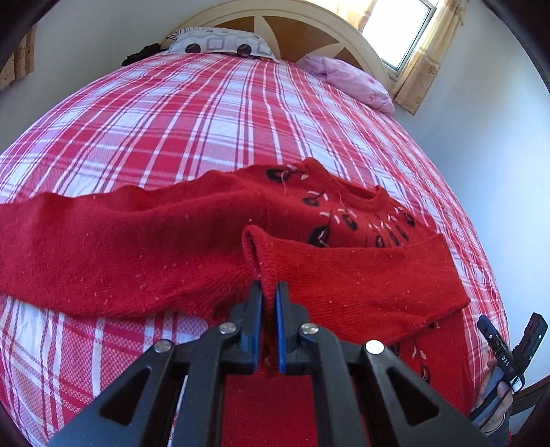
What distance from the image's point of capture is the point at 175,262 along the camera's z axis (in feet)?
0.50

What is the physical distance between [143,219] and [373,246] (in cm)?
24.2

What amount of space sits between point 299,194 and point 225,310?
15.6cm

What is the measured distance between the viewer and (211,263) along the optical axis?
6.31 inches

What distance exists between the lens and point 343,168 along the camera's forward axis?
0.34 metres

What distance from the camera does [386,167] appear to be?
42.6 cm

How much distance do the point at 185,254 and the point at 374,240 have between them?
8.18 inches

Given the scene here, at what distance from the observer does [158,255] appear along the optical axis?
0.15 metres

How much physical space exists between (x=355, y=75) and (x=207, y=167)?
1225 millimetres

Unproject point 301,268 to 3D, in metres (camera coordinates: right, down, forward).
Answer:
(0.027, 0.029, 0.172)

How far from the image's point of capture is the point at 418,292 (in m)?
0.20

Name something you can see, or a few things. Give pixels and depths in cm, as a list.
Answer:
- small red knitted sweater (144, 248): 14.7 cm

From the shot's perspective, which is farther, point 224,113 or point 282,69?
point 282,69

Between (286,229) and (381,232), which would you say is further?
(381,232)

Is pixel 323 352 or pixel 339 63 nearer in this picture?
pixel 323 352

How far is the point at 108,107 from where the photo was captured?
0.842 ft

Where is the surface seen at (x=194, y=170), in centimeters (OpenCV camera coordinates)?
(-8.7, -7.4, 22.5)

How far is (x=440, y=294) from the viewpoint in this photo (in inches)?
8.11
